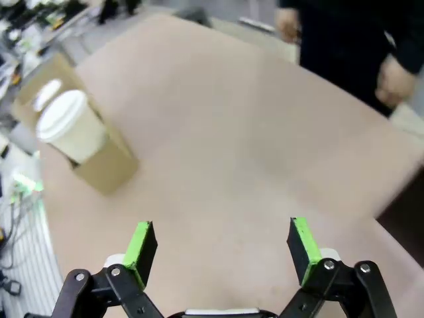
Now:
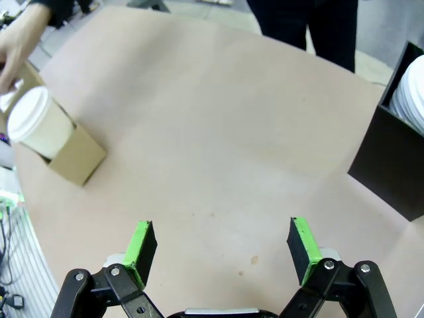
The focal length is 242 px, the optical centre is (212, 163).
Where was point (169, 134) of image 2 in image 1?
[205, 158]
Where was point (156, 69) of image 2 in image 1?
[199, 89]
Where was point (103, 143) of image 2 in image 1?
[134, 154]
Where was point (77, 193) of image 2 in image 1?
[99, 199]
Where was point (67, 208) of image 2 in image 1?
[86, 211]
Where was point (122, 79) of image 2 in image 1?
[162, 92]
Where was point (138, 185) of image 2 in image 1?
[165, 204]
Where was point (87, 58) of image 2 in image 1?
[129, 63]
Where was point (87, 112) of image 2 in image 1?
[122, 118]
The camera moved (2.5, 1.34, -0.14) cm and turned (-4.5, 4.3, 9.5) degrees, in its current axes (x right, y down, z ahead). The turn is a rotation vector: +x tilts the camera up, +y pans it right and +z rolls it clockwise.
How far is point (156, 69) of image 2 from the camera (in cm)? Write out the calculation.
Same point in image 1: (199, 89)
Lens distortion: too large to triangulate
Estimated depth ≈ 46.4 cm
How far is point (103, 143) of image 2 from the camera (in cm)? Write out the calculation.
Same point in image 1: (134, 154)
Lens distortion: too large to triangulate
Estimated depth ≈ 42.6 cm
